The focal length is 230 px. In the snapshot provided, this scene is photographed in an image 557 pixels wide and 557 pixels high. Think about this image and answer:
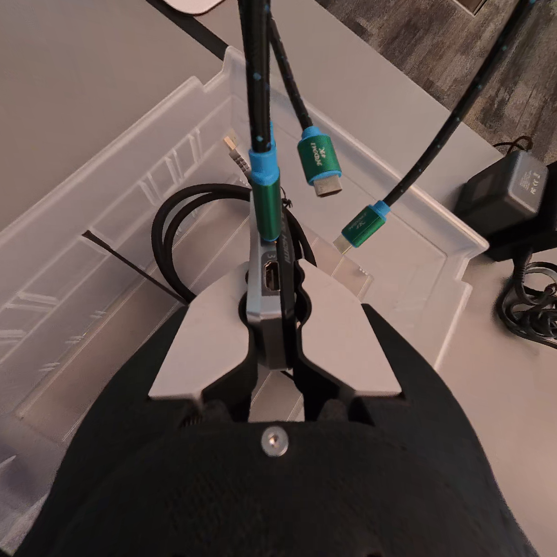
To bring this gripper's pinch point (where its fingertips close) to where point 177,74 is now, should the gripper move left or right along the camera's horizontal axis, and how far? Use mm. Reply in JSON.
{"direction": "left", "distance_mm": 108}

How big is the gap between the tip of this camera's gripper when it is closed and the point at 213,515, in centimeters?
11.5

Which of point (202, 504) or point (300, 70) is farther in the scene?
point (300, 70)

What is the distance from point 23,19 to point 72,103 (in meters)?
0.103

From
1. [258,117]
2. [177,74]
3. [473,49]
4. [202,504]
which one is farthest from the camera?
[473,49]

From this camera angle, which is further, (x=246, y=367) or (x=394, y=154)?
(x=394, y=154)

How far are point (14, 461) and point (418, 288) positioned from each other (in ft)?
1.019

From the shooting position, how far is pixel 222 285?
107 millimetres

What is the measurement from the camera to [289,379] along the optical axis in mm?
211

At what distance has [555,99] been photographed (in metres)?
1.626

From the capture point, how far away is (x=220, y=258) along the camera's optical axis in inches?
8.70

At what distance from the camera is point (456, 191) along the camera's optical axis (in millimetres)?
301

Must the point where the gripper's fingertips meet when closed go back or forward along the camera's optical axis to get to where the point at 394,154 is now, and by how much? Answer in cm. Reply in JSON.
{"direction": "forward", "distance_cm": 14.7}

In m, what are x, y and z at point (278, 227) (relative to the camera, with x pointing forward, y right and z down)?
(0.096, 0.000, -0.021)

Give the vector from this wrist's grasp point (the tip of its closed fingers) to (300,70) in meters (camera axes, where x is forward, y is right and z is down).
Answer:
(0.144, 0.029, -0.250)

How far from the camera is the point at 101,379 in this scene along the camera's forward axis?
18.4 centimetres

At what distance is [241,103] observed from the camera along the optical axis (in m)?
0.171

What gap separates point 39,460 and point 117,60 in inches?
14.32

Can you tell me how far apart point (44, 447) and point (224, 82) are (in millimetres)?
285

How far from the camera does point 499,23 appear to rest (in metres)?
1.698

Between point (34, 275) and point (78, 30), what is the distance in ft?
0.956

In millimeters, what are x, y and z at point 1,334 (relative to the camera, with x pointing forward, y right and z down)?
(124, -148, 30)

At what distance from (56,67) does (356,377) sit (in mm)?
371

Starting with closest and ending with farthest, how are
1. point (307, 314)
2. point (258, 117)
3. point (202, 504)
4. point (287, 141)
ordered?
point (202, 504), point (258, 117), point (307, 314), point (287, 141)

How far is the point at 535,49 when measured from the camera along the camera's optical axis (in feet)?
5.624

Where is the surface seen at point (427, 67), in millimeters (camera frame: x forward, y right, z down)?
(1435, 913, -1298)

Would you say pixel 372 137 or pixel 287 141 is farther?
pixel 372 137
